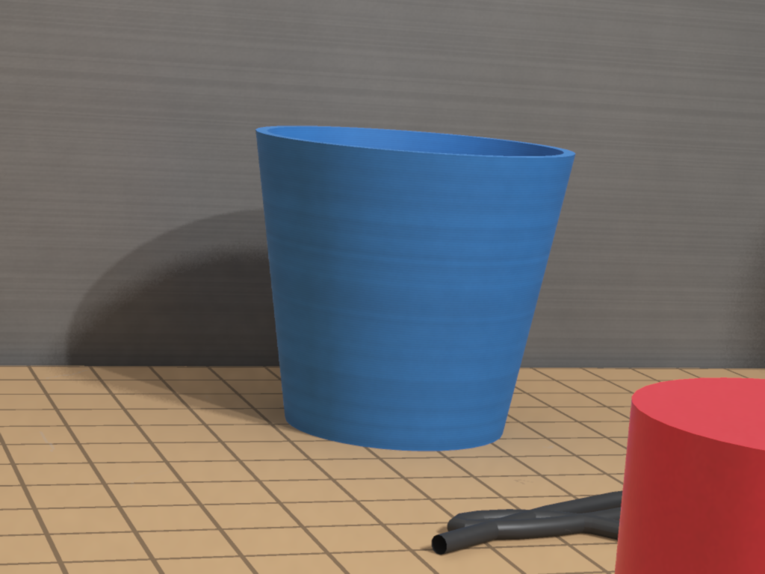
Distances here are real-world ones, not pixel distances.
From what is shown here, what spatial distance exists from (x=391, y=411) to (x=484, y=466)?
0.091ft

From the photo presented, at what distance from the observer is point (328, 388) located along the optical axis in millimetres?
444

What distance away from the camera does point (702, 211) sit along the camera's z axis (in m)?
0.592

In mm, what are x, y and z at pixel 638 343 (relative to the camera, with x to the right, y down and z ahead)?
(89, 20, 593)

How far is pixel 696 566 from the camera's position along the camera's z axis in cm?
21.5

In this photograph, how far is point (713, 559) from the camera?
21.4 cm

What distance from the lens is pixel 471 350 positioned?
43.9cm

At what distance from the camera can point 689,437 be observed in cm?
21.5

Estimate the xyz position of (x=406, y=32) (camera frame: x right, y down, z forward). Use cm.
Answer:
(0.8, -8.1, 54.6)

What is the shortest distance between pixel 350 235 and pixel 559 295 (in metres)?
0.167

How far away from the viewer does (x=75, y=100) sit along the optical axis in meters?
0.516

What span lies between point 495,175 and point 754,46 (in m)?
0.199

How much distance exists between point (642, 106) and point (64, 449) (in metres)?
0.251

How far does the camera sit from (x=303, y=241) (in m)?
0.437

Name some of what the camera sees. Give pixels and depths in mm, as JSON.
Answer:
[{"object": "cup", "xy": [405, 278], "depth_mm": 429}]

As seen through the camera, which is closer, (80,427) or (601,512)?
(601,512)

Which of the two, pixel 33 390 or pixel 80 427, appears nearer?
pixel 80 427

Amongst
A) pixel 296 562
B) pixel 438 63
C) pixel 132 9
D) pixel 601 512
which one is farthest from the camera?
pixel 438 63
